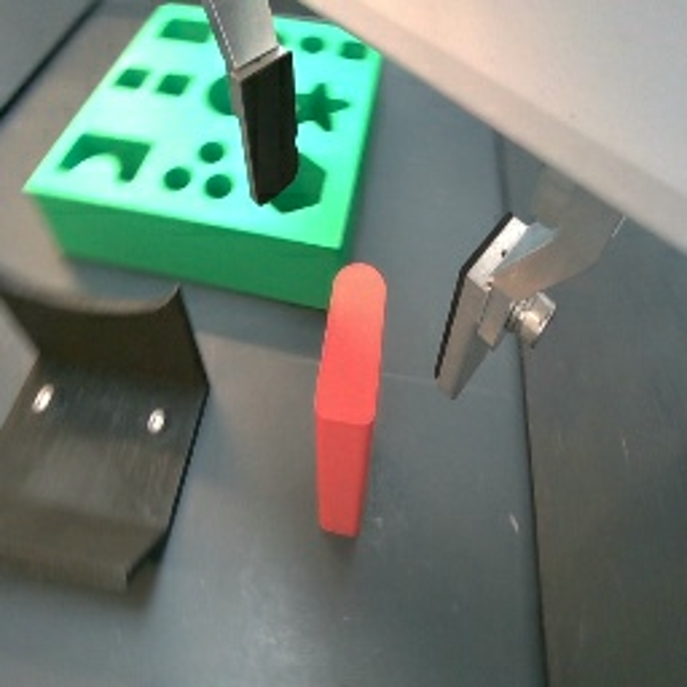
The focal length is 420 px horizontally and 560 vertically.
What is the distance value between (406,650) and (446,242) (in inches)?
9.12

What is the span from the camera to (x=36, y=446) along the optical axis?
25.2cm

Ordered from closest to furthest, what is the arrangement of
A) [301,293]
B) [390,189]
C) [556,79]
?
[556,79] < [301,293] < [390,189]

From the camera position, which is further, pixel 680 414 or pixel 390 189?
pixel 390 189

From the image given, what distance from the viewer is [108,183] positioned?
0.974 ft

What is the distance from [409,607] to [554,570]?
0.255 feet

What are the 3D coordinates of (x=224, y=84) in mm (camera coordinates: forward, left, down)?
(370, 99, -173)

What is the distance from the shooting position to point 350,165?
0.310m

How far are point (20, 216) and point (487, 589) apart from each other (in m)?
0.415

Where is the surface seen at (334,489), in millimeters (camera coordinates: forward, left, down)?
(202, 1, 53)

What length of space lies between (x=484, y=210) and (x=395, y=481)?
0.688 feet

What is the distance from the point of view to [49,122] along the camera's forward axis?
16.34 inches

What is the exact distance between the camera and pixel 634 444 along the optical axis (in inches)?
8.36

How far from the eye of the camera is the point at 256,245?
284 millimetres

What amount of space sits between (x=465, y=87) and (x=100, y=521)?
0.795 ft

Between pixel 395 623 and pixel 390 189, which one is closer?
pixel 395 623

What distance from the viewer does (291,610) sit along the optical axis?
222mm

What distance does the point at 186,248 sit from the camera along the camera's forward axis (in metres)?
0.301

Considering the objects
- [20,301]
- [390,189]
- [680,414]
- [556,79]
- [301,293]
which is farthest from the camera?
[390,189]

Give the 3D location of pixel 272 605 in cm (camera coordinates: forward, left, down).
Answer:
(22.3, 3.4, 10.5)

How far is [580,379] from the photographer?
9.74 inches

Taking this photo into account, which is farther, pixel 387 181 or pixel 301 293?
pixel 387 181

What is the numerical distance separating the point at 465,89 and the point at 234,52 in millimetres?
92
